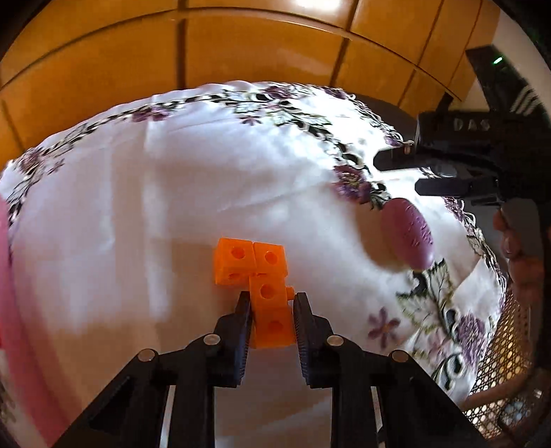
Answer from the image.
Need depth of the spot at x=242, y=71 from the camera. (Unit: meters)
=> 0.372 m
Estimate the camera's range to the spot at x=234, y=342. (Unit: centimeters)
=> 7.2 cm
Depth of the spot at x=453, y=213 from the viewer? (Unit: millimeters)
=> 230 mm
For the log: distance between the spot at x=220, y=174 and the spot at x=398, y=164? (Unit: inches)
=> 5.7 in
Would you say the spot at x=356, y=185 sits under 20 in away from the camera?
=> yep
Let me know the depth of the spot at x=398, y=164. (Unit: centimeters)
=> 13.4 cm
